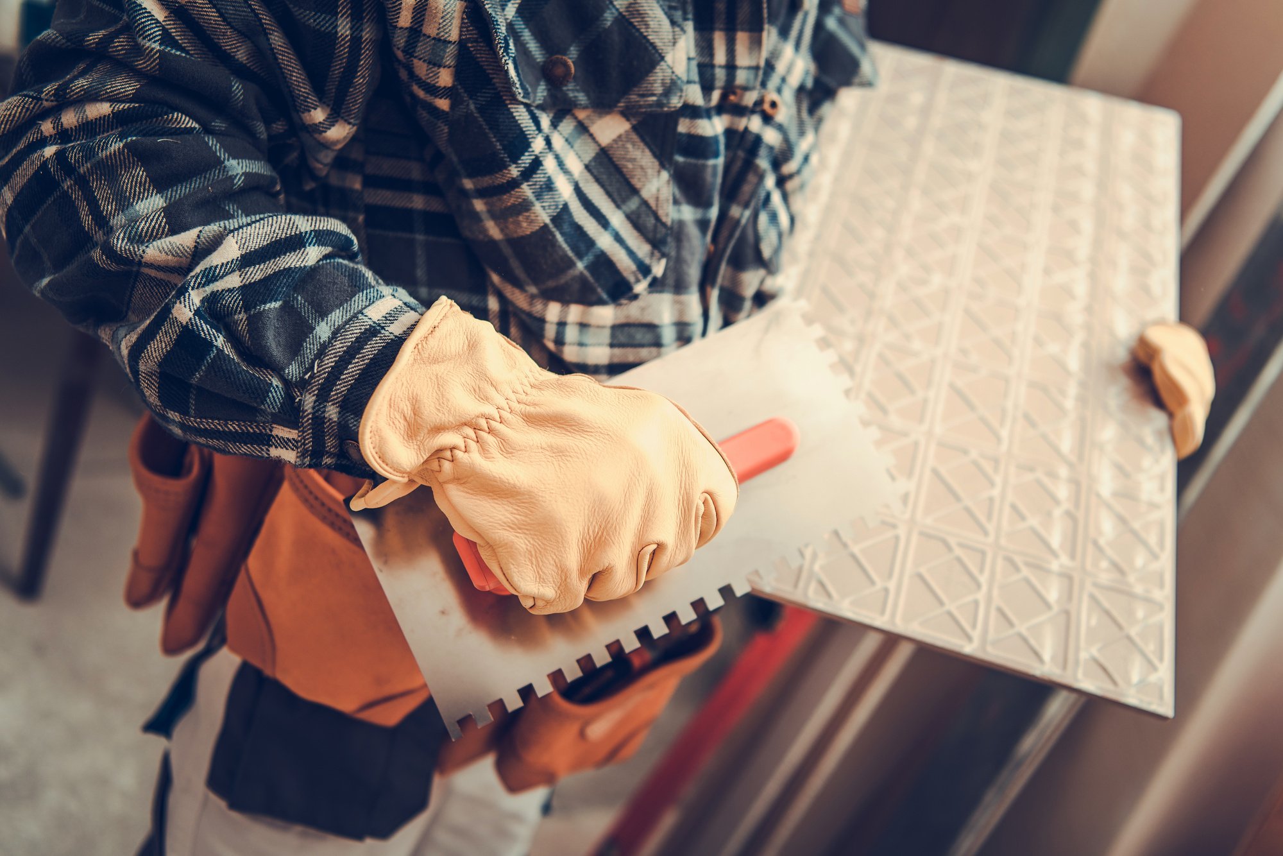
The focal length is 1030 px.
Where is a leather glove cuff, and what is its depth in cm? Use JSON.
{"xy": [441, 389], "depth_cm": 51.0}
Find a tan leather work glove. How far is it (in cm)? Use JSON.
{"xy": [541, 463], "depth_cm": 51.8}
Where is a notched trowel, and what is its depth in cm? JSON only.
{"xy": [748, 543], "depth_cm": 58.0}
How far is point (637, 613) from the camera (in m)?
0.568
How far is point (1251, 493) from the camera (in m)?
0.767
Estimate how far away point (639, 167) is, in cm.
60.1
